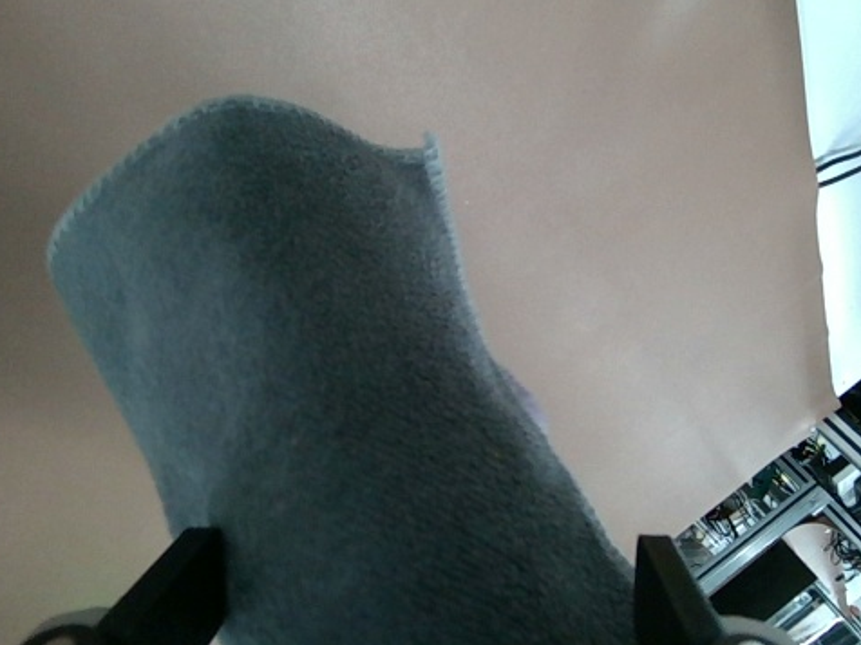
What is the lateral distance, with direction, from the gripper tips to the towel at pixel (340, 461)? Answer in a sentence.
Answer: The left-right offset of the towel at pixel (340, 461) with respect to the end effector is 1.7 centimeters left.
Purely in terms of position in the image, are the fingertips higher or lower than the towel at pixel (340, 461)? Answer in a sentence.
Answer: The fingertips are lower in the image.
